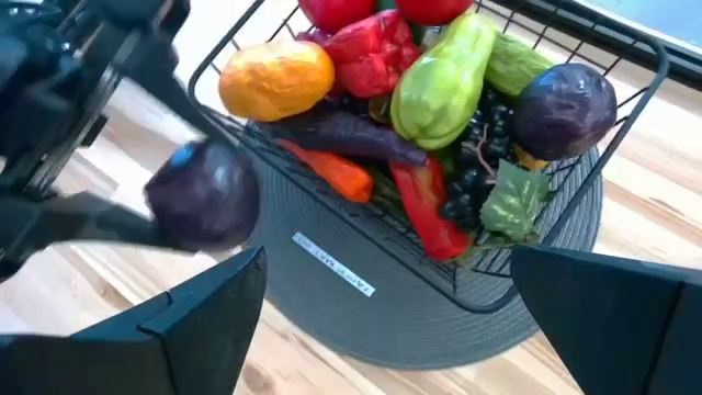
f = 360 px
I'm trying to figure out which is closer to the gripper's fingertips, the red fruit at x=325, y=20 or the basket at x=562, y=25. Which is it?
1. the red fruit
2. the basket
1
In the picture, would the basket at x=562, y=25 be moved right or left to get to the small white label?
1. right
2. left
2
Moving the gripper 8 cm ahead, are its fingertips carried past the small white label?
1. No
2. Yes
1
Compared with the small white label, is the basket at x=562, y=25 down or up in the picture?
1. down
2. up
2
